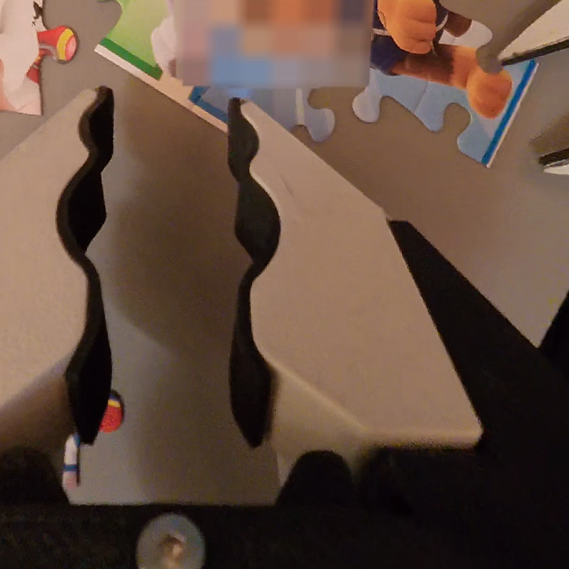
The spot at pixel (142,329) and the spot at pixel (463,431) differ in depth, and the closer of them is the spot at pixel (463,431).
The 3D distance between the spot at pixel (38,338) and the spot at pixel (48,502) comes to 0.8 inches.
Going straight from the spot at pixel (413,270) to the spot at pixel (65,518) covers 2.3 inches.
